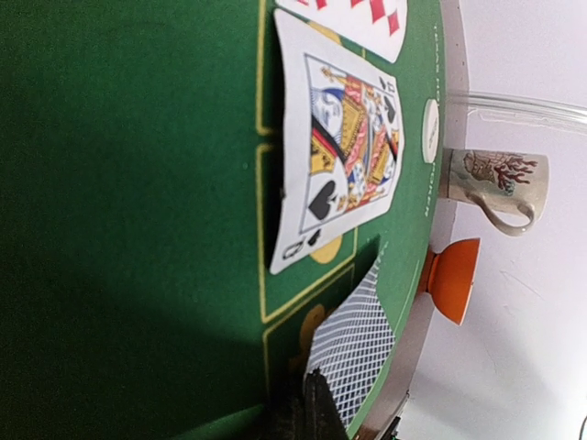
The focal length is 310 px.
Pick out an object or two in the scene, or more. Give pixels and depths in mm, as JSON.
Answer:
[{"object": "beige mug", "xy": [500, 183], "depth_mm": 339}, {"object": "face-down card", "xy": [358, 344], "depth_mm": 120}]

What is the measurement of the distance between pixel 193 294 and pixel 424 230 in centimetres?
22.9

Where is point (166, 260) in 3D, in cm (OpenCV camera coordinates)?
(-2.2, 0.5, 4.7)

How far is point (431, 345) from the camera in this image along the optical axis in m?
0.603

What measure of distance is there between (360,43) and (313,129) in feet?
0.164

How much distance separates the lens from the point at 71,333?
0.034 meters

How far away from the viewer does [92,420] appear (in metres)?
0.036

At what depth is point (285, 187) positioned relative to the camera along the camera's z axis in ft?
0.210

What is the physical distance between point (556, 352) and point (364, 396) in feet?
2.109

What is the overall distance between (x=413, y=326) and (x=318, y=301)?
0.937 ft

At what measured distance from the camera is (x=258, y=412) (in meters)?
0.080

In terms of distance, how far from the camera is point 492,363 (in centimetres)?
52.9

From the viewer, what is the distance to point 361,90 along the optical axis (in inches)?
3.47

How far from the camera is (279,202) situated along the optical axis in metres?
0.071

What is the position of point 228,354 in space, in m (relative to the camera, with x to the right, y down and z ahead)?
(-0.017, 0.028, 0.065)

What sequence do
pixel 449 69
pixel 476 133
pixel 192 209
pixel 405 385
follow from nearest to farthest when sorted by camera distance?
pixel 192 209
pixel 449 69
pixel 405 385
pixel 476 133

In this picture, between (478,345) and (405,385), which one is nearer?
(405,385)

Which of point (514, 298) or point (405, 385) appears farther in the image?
point (514, 298)
